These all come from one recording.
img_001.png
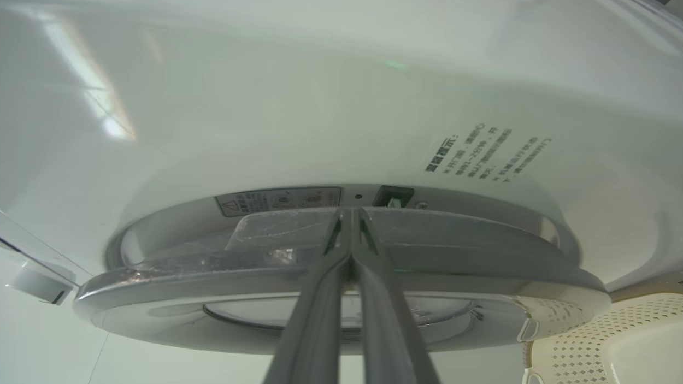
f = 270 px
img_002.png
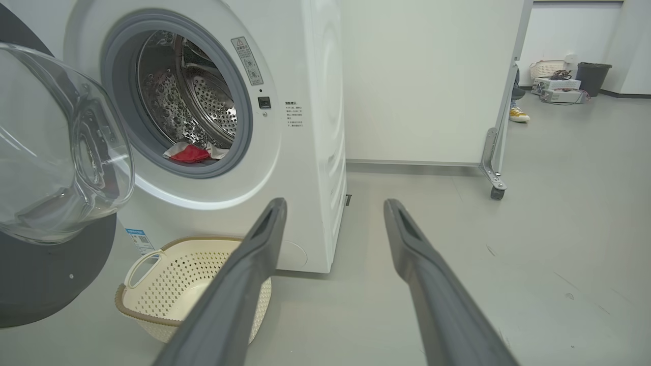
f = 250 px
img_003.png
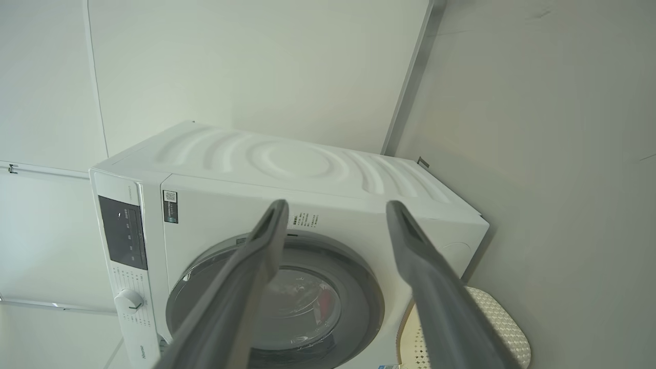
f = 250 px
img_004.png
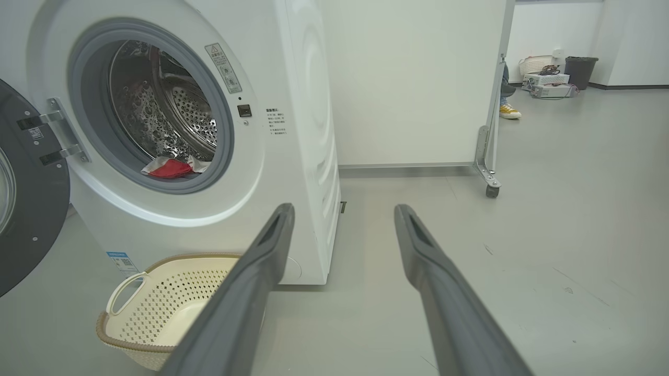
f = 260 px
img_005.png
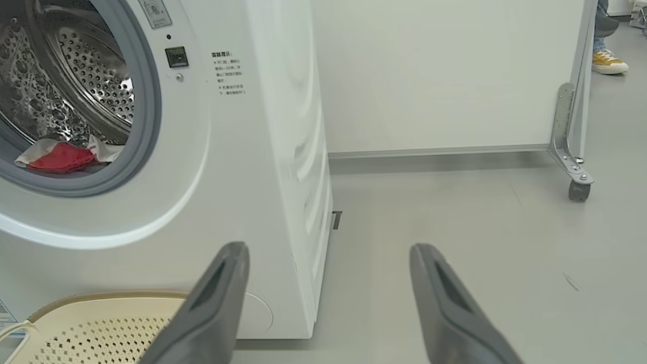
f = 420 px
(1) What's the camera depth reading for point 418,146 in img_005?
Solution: 114.8 cm
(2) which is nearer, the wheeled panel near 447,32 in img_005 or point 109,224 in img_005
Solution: point 109,224 in img_005
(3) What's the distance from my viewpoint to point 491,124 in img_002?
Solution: 99.1 cm
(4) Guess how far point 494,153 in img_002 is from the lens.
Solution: 101.8 cm
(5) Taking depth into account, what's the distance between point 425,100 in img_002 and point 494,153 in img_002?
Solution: 36.9 cm
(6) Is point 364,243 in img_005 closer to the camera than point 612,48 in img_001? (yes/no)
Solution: no
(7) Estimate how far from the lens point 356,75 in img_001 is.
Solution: 12.2 cm
